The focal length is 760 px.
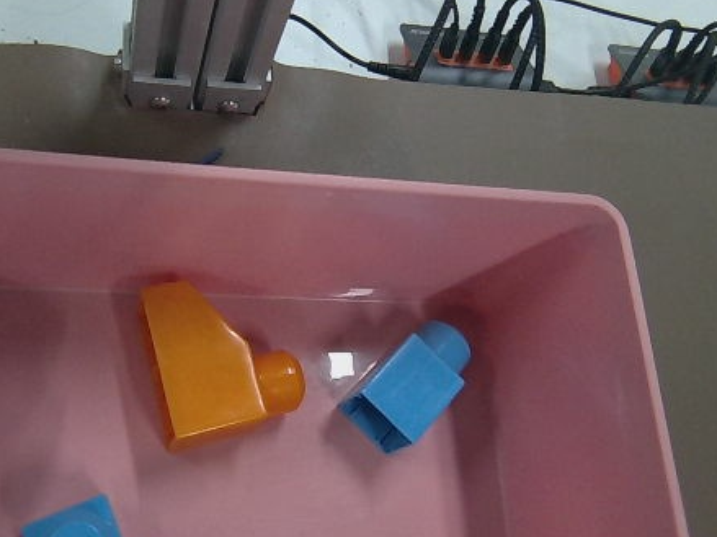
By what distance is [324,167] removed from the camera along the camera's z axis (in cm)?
38.3

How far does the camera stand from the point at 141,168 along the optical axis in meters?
0.244

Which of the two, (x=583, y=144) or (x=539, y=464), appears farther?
(x=583, y=144)

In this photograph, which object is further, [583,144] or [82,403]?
[583,144]

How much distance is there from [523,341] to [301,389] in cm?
10.6

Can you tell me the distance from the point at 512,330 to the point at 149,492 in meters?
0.176

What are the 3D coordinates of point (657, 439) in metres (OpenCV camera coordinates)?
(0.103, 0.059, 0.268)

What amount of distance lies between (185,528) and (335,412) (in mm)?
81

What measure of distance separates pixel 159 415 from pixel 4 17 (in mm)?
310

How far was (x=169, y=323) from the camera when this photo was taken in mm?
295

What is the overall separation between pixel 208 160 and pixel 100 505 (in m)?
0.165

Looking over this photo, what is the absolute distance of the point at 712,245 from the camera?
0.448 metres

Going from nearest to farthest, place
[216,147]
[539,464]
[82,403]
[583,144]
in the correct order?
1. [82,403]
2. [539,464]
3. [216,147]
4. [583,144]

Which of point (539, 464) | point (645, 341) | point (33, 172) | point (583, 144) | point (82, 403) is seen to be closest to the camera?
point (33, 172)

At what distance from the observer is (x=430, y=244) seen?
0.313 m

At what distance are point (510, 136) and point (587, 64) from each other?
23.2 cm

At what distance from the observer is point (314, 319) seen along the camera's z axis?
0.350m

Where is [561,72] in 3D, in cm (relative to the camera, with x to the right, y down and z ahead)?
(15.7, -15.2, 60.9)

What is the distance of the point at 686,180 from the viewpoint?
1.510 ft

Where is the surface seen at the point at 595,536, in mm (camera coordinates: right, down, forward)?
(90, 102, 292)

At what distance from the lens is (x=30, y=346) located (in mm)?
304

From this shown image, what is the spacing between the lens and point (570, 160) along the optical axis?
437 millimetres
